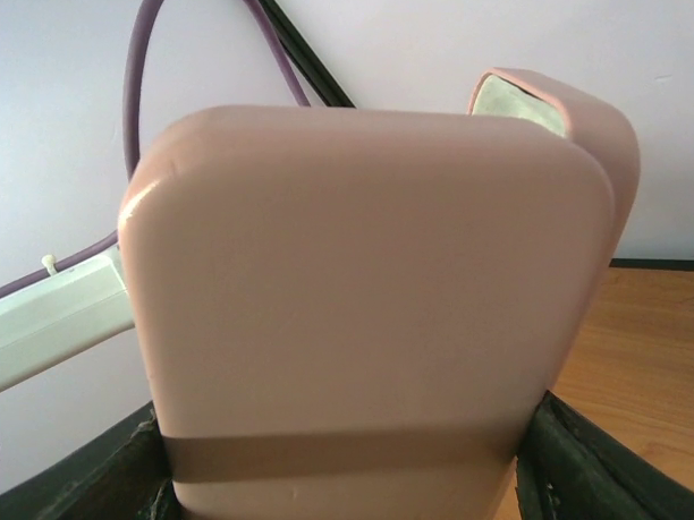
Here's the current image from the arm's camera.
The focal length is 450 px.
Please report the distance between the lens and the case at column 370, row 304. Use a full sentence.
Relative to the camera, the case at column 370, row 304 sits at a depth of 6.7 centimetres.
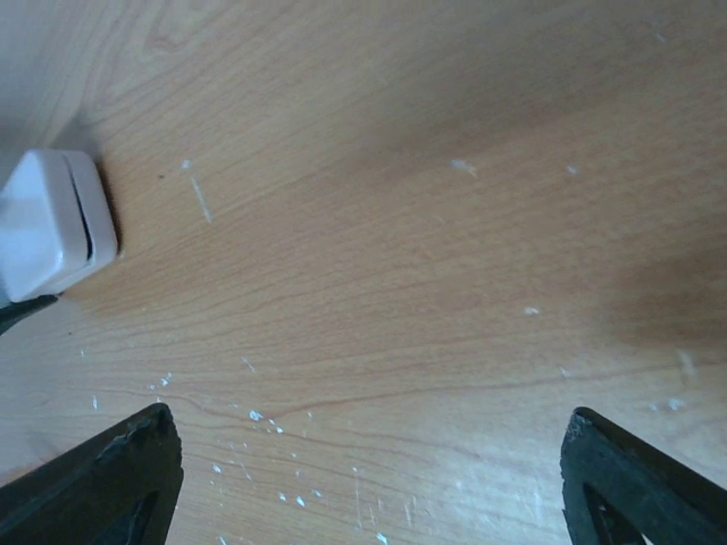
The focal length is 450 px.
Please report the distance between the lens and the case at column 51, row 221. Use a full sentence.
Relative to the camera, the case at column 51, row 221 sits at a depth of 23.9 centimetres.
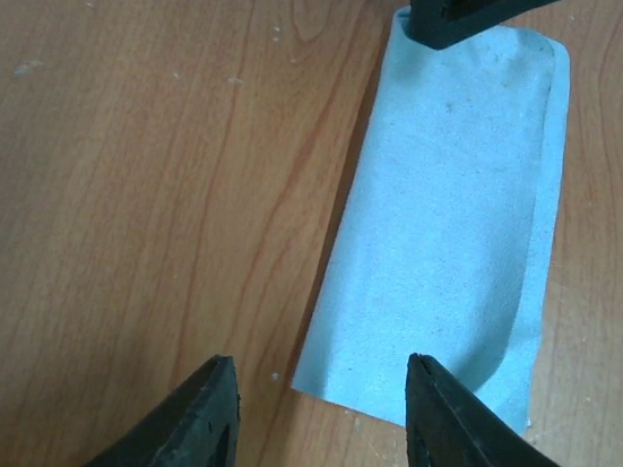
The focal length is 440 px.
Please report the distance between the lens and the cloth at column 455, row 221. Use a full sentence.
Relative to the camera, the cloth at column 455, row 221 sits at a depth of 14.3 centimetres.
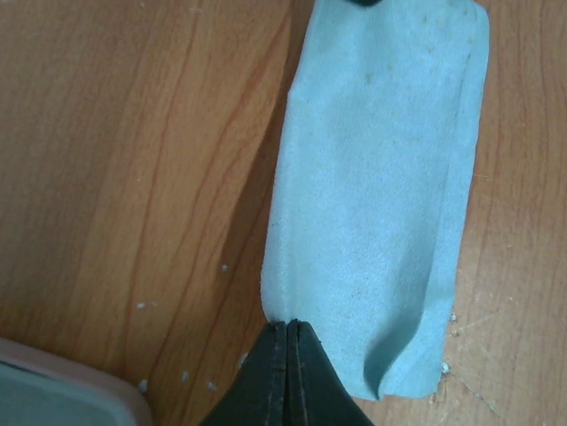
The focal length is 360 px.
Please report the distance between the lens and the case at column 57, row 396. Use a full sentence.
Relative to the camera, the case at column 57, row 396 sits at a depth of 9.8 centimetres.
